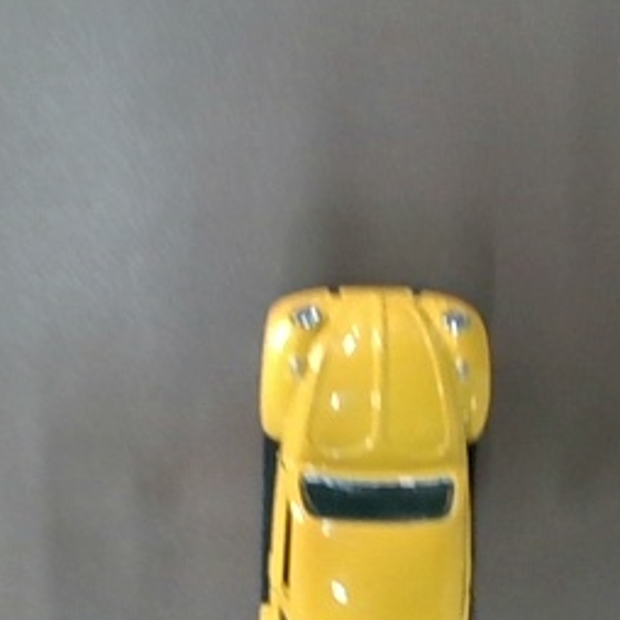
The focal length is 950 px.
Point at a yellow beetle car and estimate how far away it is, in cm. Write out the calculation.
Location: (377, 377)
Edge pixels: (264, 534), (469, 534)
Apparent size = 469 − 264 = 205 px
Physical size ≈ 3.9 cm
Depth = focal length × physical size / apparent size = 950 × 3.9 / 205 = 18.1 cm
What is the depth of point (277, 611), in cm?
18.1
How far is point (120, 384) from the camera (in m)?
0.201
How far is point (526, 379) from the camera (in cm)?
20.6
